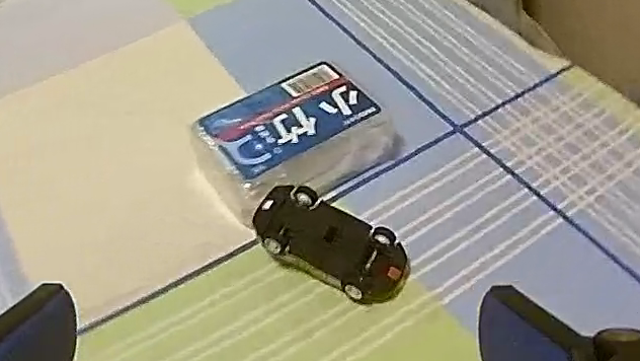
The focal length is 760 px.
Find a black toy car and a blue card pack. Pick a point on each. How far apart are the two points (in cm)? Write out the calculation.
Black toy car: pixel (330, 241), depth ~ 31.4 cm
Blue card pack: pixel (298, 132), depth ~ 34.5 cm
Difference across the image ~ 4.7 cm
Depth difference = 34.5 - 31.4 = 3.1 cm
Distance = sqrt(difference across the image**2 + depth difference**2) = sqrt(4.7**2 + 3.1**2) = 5.6 cm
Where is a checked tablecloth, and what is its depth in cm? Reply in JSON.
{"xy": [136, 98], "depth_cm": 41.9}
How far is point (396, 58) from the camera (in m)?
0.429
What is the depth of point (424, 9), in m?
0.462
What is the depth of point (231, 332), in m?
0.304
